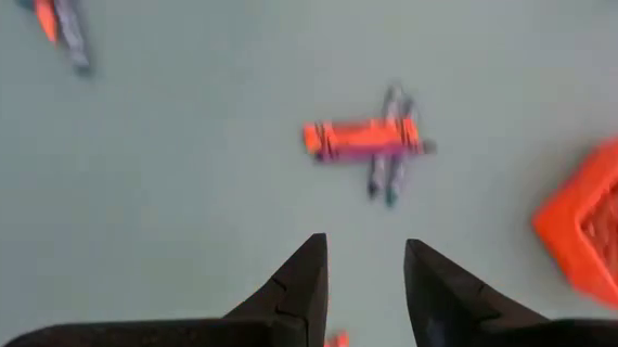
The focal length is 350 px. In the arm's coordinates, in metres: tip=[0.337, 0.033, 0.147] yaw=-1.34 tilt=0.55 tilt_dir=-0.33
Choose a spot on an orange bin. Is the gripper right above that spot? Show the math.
Orange bin: pixel (605, 221)
Where the gripper would land: (285, 240)
Offset right in the picture: about 0.291 m
Offset up in the picture: about 0.017 m
Picture right, in the arm's axes = (cos(yaw), sin(yaw)) = (cos(-1.34), sin(-1.34)) = (0.229, -0.973)
Picture up, in the arm's axes = (-sin(yaw), cos(yaw)) = (0.973, 0.229)
Move = offset right * picture right + offset up * picture up = 0.291 * (0.229, -0.973) + 0.017 * (0.973, 0.229) = (0.083, -0.279) m
New position = tip + move = (0.337, 0.033) + (0.083, -0.279) = (0.420, -0.246) m
Distance to move = sqrt(0.083^2 + (-0.279)^2) = 0.291 m
Lined up (within 0.02 m)? 0.291 >= 0.02, so no
